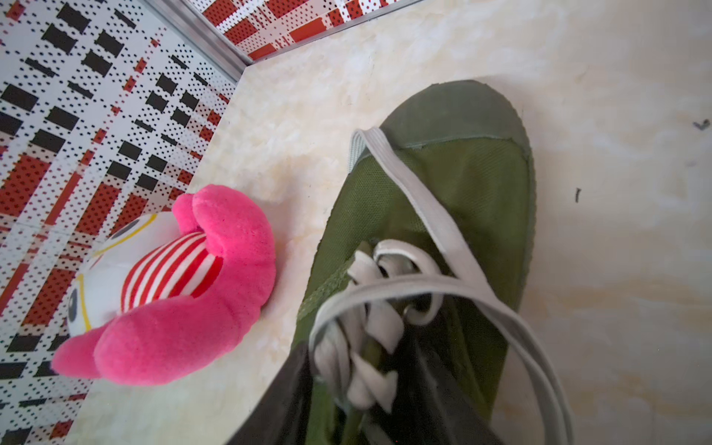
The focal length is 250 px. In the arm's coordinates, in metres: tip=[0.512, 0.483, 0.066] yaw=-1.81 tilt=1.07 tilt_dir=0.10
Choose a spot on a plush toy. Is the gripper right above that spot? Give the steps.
Plush toy: pixel (171, 291)
Where the gripper would land: (359, 361)
Offset right in the picture ≈ -0.126 m
Offset up in the picture ≈ 0.037 m
Picture right, in the arm's axes = (cos(yaw), sin(yaw)) = (cos(-1.81), sin(-1.81)) = (-0.237, -0.972)
Picture up, in the arm's axes = (-sin(yaw), cos(yaw)) = (0.972, -0.237)
Move = offset right × picture right + offset up × picture up = -0.126 × (-0.237, -0.972) + 0.037 × (0.972, -0.237) = (0.066, 0.114) m
New position = tip + move = (0.512, 0.483) + (0.066, 0.114) = (0.578, 0.597) m
Length of the move = √(0.066² + 0.114²) = 0.132 m
Lined up (within 0.02 m)? 0.132 ≥ 0.02, so no
